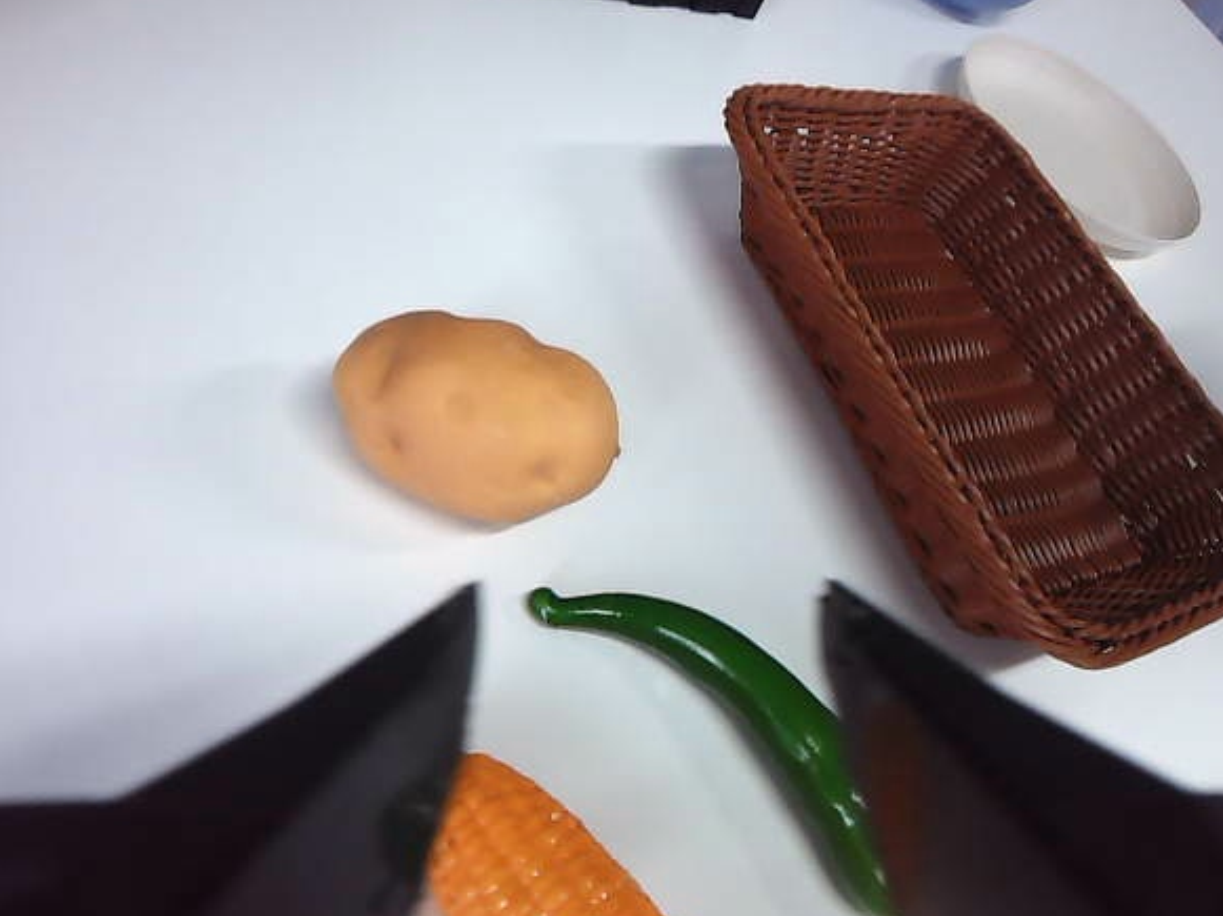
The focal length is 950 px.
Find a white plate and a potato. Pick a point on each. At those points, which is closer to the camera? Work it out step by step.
White plate: at (1076, 137), depth ~ 70.7 cm
Potato: at (478, 417), depth ~ 28.5 cm
Depths: 28.5 < 70.7
Closer to the camera: potato
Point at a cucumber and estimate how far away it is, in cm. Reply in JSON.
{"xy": [742, 687], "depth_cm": 31.5}
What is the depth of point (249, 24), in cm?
43.3
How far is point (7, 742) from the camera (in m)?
0.253
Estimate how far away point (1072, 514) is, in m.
0.434
